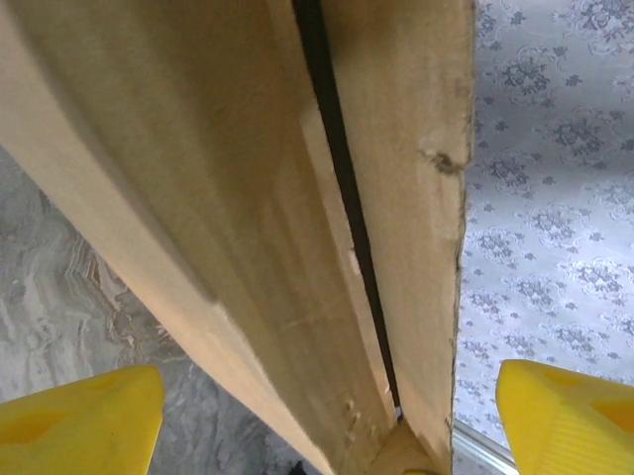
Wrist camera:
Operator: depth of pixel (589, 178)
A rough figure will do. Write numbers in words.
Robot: Forty-three centimetres
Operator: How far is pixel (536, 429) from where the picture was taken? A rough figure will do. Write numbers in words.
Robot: Eight centimetres
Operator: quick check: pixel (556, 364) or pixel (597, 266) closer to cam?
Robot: Pixel (597, 266)
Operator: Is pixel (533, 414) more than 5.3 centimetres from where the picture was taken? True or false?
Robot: True
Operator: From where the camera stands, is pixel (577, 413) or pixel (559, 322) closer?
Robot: Pixel (577, 413)
